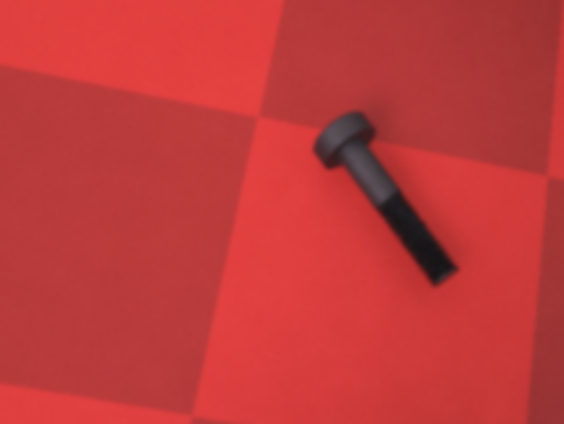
Prompt: What is the distance between the camera and point (x=68, y=143) in cm?
Response: Depth: 11 cm.

Prompt: So how far away from us is point (x=262, y=257) in this picture in cm?
Response: 11 cm, roughly.

Prompt: Tell me: point (x=238, y=385) or point (x=467, y=38), which is nearer the camera?
Response: I'd say point (x=238, y=385).

Prompt: Depth of the bolt at (x=383, y=192) from the viewer in cm?
Response: That's 10 cm.

Prompt: how far away is point (x=110, y=257) from the camera in this shot
Answer in cm.
Response: 11 cm, roughly.

Prompt: Estimate, in the real 3D scene, the distance from point (x=68, y=29) to the bolt at (x=383, y=192). Answer in cm.
Response: Somewhere around 6 cm.

Prompt: What distance separates point (x=68, y=29) from the camera in cm?
Response: The camera is 12 cm from point (x=68, y=29).

